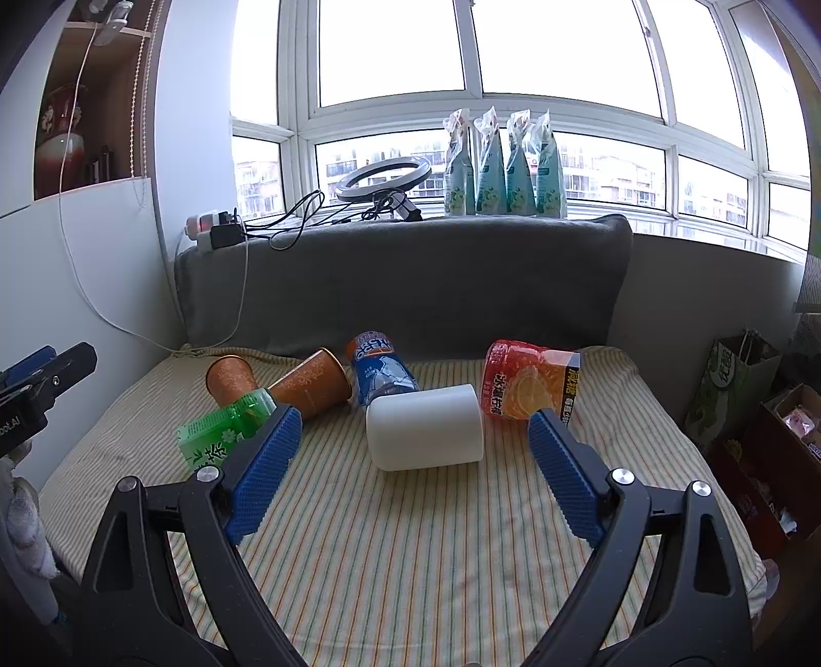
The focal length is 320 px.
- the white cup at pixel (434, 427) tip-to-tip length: 9.7 centimeters
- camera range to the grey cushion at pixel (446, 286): 46.8 centimeters
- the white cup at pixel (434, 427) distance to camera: 25.2 centimeters
